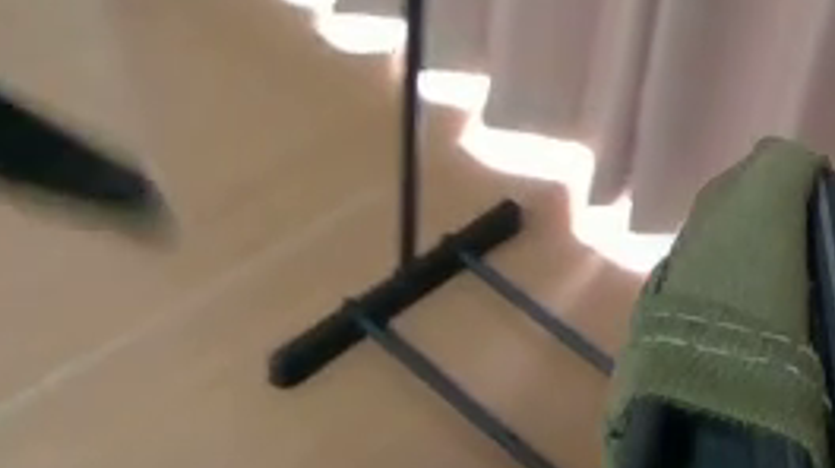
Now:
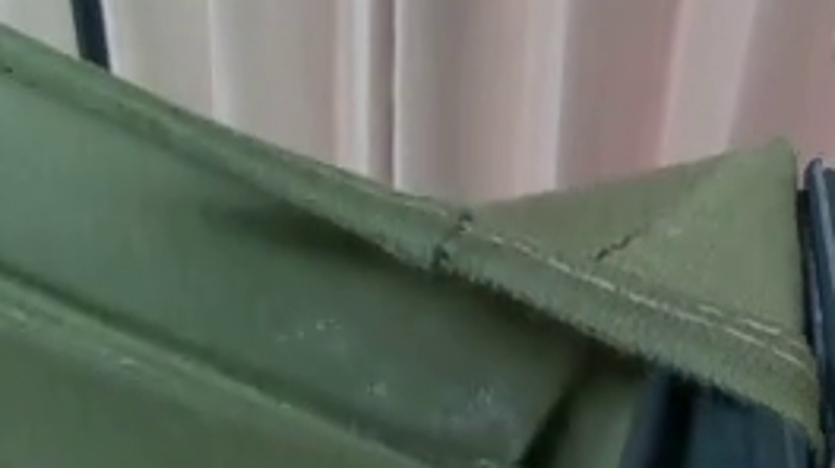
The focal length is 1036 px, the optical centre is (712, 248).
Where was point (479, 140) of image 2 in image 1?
out of view
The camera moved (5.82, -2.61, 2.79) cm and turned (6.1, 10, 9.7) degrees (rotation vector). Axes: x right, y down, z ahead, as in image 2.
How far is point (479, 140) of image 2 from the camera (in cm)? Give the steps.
In image 1: out of view, so can't triangulate
Depth ≈ 109.0 cm
